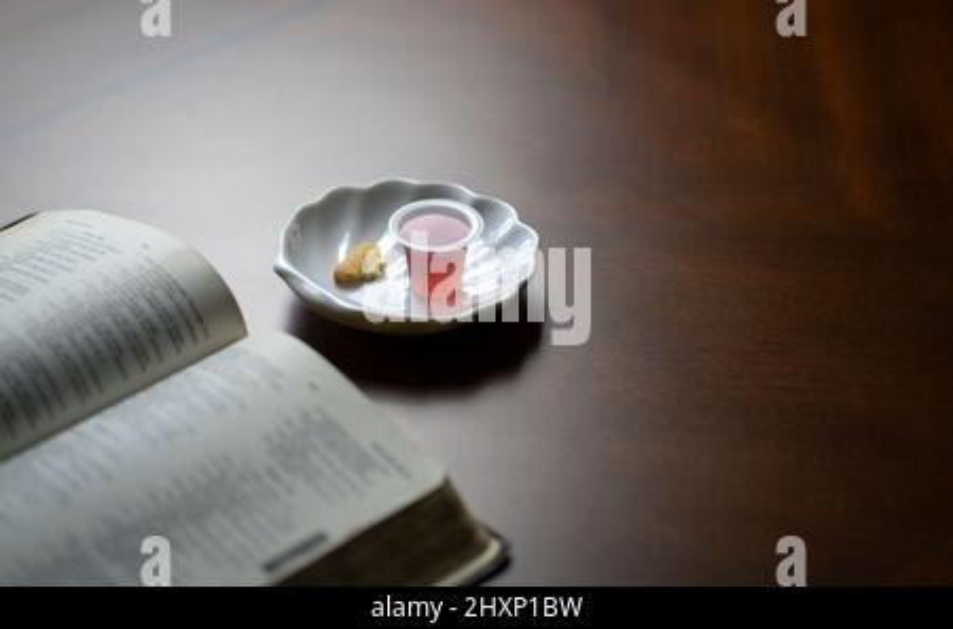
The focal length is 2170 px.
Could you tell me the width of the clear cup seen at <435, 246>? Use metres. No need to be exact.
About 0.04 m across.

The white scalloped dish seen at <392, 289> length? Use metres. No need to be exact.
Maybe 0.09 m.

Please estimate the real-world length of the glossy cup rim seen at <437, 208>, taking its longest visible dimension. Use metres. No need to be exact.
around 0.03 m

